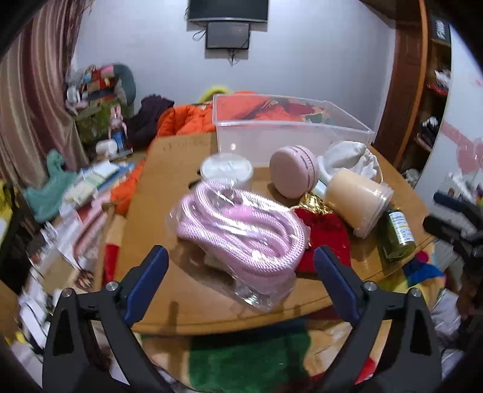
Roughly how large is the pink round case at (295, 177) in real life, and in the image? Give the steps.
Actual size ≈ 6.0 cm
Opposite edges: (289, 145), (299, 197)
Apparent size = √((299 - 289)² + (197 - 145)²) = 53 px
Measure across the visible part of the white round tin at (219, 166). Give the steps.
Actual size ≈ 6.4 cm
Opposite edges: (201, 162), (253, 175)
Apparent size = √((253 - 201)² + (175 - 162)²) = 54 px
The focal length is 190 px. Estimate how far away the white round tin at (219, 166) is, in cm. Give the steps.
Distance from the camera = focal length × actual size / apparent size = 190 × 6.4 / 54 = 22.5 cm
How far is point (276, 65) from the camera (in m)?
1.50
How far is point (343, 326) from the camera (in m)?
0.16
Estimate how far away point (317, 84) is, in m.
1.64
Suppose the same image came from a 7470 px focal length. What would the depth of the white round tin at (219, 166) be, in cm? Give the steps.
Distance from the camera = focal length × actual size / apparent size = 7470 × 6.4 / 54 = 885.3 cm
